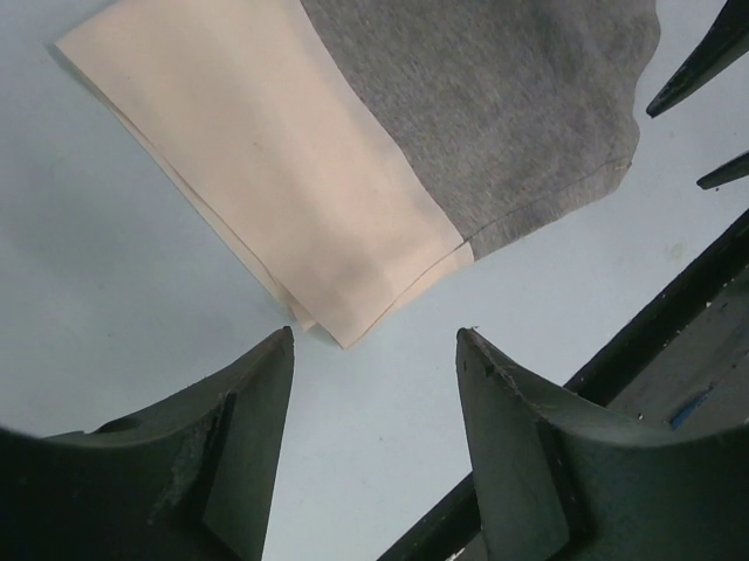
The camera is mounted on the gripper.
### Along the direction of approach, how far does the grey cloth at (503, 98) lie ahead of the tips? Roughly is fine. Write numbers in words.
One hundred twenty millimetres

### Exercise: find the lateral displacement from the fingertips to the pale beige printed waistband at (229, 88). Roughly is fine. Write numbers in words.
Fifty-two millimetres to the left

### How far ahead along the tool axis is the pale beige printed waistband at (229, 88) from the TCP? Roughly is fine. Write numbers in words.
Seventy-nine millimetres

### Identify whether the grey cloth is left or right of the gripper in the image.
Right

